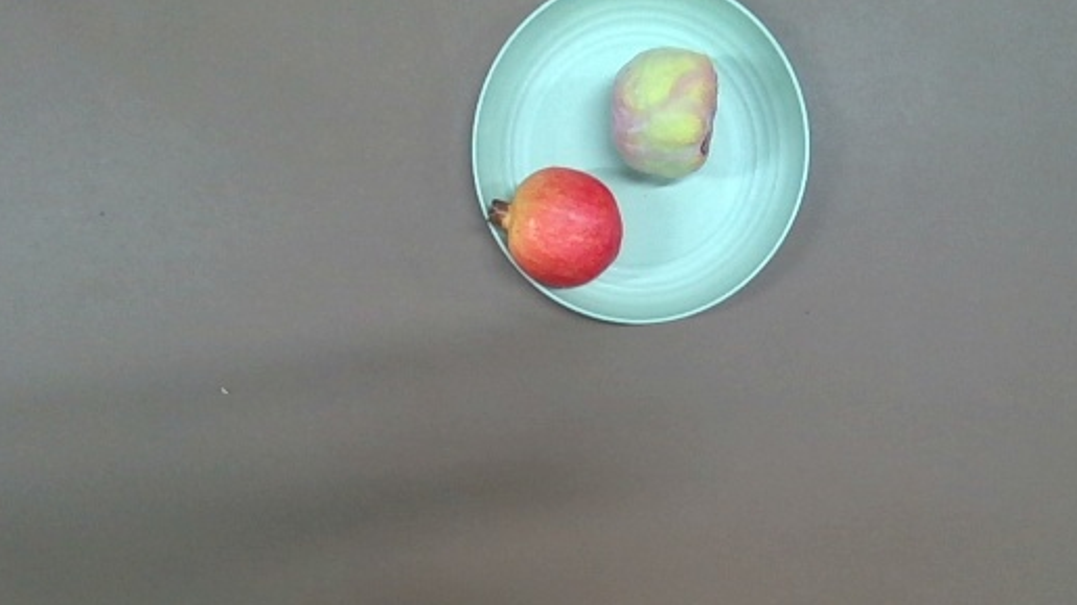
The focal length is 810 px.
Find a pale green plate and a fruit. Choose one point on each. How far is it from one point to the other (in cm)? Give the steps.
Pale green plate: at (703, 233), depth ~ 56.9 cm
Fruit: at (559, 222), depth ~ 50.3 cm
Gap across the image ~ 9.7 cm
Depth gap = 56.9 - 50.3 = 6.6 cm
Total distance = sqrt(gap across the image**2 + depth gap**2) = sqrt(9.7**2 + 6.6**2) = 11.7 cm
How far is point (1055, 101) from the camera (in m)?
0.548
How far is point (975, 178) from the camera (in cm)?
56.2
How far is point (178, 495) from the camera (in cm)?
62.5
